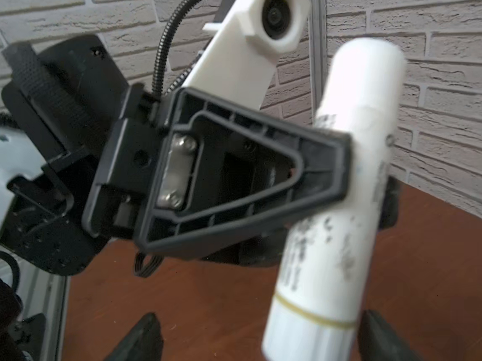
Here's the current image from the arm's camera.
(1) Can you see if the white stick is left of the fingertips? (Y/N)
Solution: N.
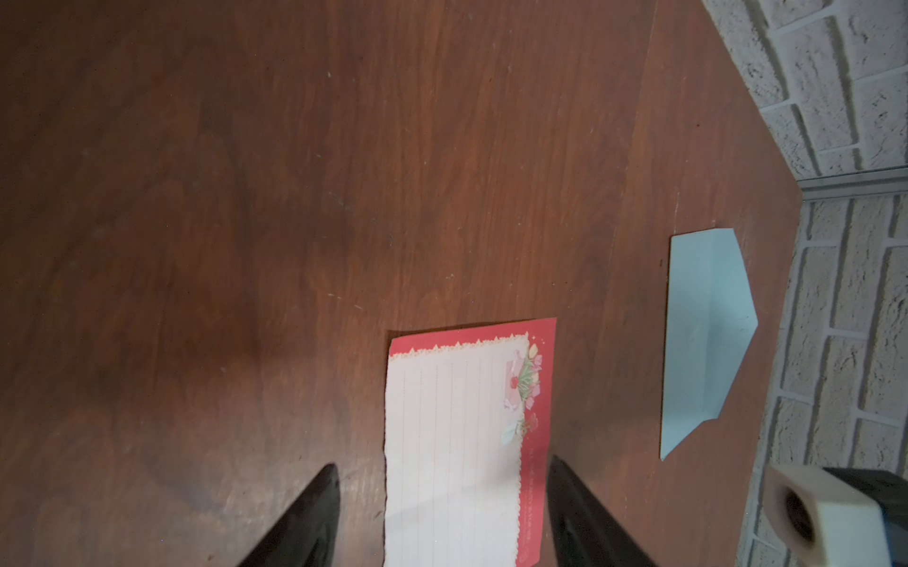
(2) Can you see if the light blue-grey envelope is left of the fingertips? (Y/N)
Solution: N.
